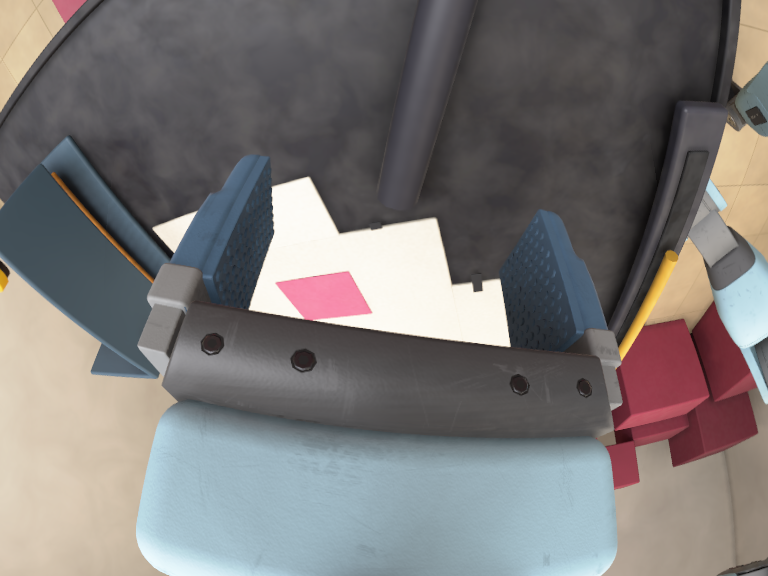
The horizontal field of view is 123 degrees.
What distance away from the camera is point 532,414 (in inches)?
2.52

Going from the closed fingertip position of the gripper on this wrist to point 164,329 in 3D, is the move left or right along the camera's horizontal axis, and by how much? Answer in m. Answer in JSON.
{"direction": "left", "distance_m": 0.054}

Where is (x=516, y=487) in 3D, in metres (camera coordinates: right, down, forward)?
(0.024, 0.036, 0.054)

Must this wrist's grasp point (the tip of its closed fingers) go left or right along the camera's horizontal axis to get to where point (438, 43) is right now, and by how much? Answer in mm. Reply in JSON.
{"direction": "right", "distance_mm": 27}

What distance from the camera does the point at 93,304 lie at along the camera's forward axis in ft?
0.920

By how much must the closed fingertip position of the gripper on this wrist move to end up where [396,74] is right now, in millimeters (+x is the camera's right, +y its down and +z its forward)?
(3, -129, 98)

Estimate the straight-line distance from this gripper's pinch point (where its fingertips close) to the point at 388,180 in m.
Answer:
0.153

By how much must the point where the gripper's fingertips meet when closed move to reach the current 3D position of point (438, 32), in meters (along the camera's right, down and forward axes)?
(0.026, -0.125, 0.043)

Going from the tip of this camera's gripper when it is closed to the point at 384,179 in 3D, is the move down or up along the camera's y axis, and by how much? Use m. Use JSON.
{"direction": "up", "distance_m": 0.060}

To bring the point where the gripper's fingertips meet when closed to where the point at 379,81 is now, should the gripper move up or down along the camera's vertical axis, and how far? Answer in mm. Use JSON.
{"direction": "up", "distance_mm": 126}

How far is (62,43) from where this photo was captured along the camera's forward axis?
0.167 m

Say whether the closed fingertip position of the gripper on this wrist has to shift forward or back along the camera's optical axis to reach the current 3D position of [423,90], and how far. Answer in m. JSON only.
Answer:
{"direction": "forward", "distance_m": 0.075}

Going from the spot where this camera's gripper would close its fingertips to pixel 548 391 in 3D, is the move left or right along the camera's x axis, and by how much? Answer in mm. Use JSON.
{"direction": "right", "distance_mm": 29}

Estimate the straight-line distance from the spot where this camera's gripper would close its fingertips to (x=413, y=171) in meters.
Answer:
0.144

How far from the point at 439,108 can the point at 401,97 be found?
0.087ft

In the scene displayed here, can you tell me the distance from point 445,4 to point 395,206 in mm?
163

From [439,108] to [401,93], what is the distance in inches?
1.08

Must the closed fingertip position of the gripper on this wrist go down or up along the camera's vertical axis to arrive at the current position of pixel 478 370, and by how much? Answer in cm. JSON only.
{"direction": "down", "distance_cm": 4.2}

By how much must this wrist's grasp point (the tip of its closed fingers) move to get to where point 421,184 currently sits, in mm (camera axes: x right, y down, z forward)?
(24, -58, 151)

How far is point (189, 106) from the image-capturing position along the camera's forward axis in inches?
9.62
